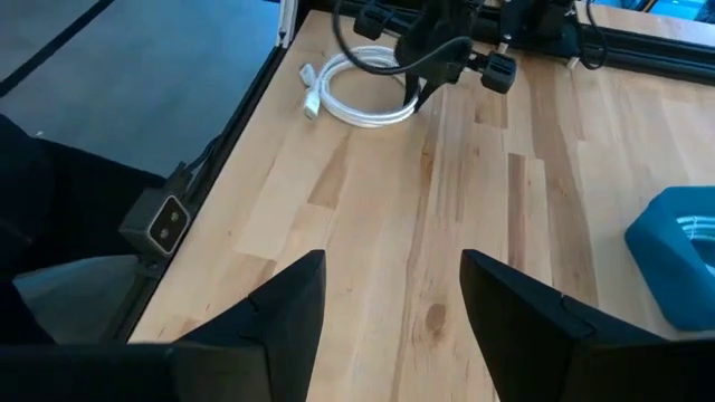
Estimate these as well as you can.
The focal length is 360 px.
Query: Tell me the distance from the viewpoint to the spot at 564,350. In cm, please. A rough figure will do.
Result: 6 cm.
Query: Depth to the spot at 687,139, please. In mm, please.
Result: Maybe 471 mm.
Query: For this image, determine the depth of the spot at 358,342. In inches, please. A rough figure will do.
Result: The spot at 358,342 sits about 12 in away.
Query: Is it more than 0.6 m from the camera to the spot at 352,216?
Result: Nope.
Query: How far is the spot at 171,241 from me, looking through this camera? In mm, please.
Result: 325 mm.
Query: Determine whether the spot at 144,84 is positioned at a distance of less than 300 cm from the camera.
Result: Yep.
